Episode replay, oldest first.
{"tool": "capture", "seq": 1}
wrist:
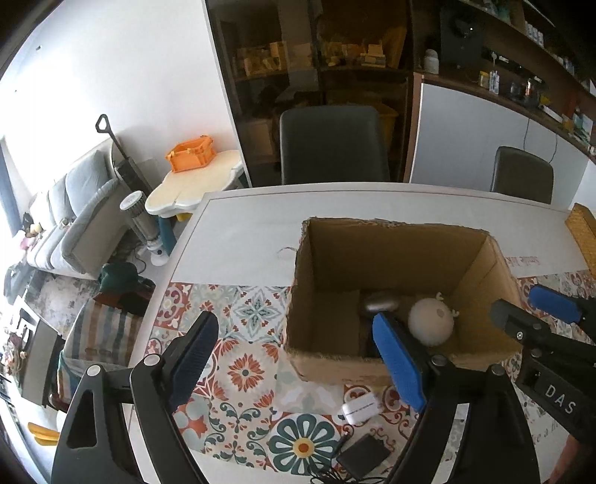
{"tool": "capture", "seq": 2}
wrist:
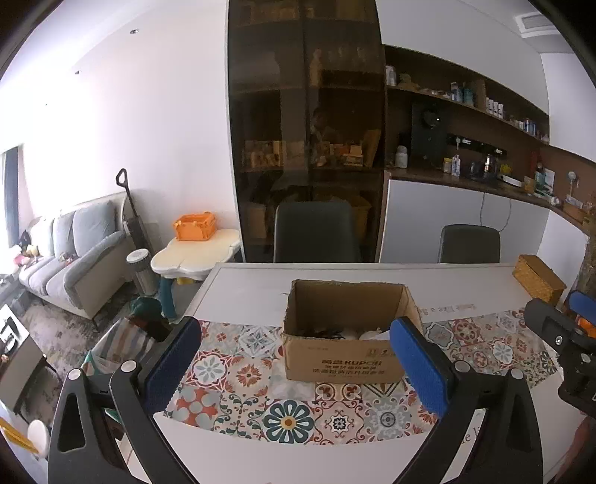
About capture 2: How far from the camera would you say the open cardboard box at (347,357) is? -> Around 34.5 centimeters
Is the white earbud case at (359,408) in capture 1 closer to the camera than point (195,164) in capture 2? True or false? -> True
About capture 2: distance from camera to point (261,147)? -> Around 117.7 centimeters
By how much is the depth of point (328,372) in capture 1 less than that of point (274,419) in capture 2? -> 14.5 centimeters
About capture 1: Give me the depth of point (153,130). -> Around 126.7 centimeters
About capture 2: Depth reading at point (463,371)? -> Around 6.0 centimeters
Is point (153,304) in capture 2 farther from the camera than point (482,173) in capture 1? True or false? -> False
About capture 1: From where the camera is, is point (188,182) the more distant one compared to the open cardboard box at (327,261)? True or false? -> True
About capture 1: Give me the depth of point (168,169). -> Around 152.2 centimeters
